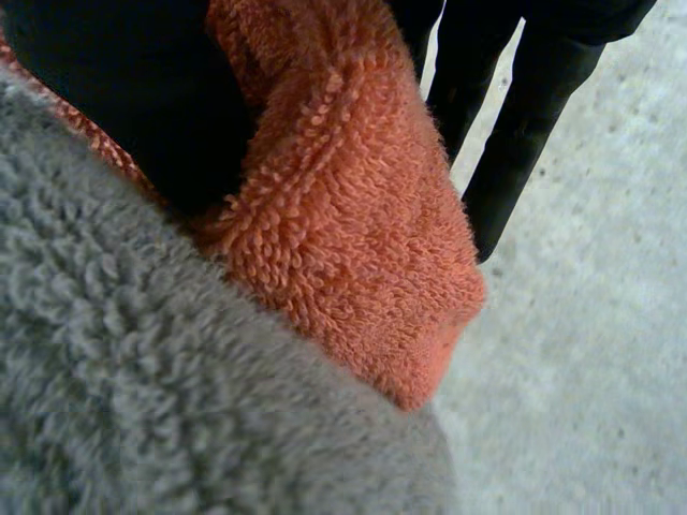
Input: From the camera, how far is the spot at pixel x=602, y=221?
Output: Its depth is about 0.519m.
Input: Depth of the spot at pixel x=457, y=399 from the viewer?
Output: Roughly 0.498m from the viewpoint.
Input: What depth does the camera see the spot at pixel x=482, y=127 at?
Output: The spot at pixel x=482, y=127 sits about 0.552m away.
